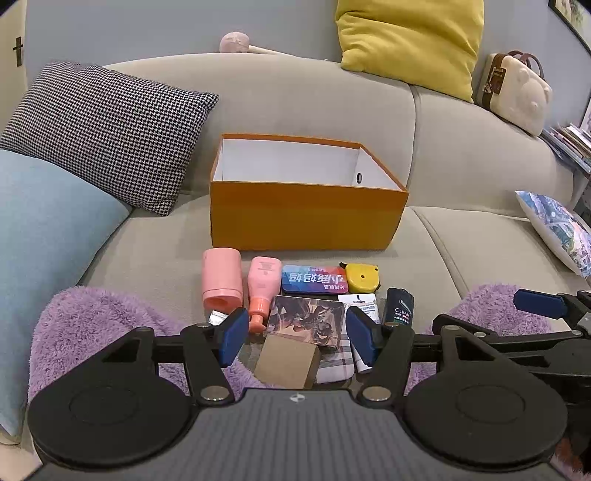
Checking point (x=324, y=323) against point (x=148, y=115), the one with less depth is point (x=324, y=323).
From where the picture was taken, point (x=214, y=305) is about 30.3 cm away.
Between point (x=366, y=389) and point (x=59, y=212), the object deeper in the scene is point (x=59, y=212).
